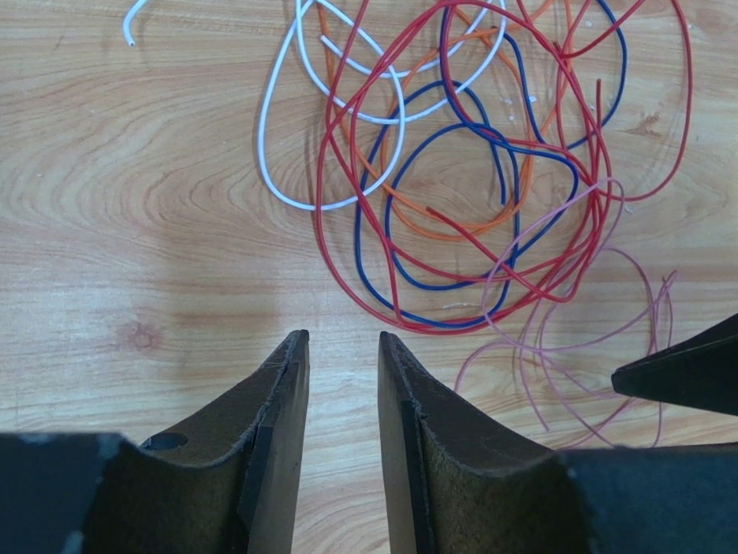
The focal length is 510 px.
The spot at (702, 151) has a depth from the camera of 28.6 cm.
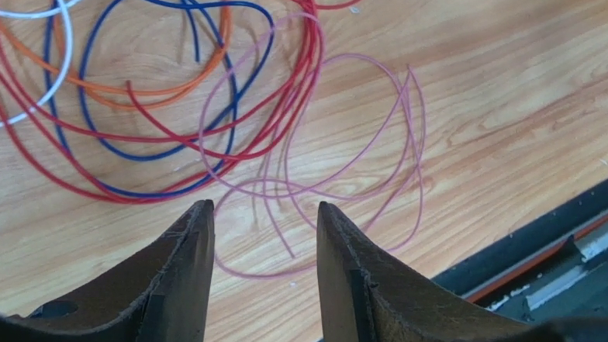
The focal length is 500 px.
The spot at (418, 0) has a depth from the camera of 26.5 cm.
